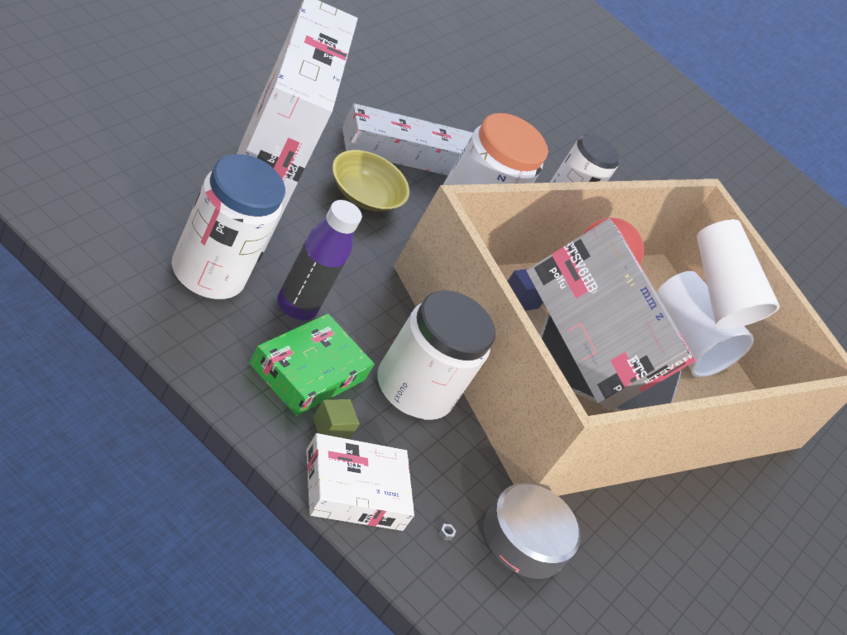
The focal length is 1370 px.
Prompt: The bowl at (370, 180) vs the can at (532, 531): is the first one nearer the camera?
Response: No.

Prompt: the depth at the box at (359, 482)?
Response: ~1.19 metres.

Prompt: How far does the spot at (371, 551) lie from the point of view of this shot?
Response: ~1.18 metres.

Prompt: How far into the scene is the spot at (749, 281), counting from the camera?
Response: ~1.43 metres.

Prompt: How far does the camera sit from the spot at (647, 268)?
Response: ~1.62 metres.

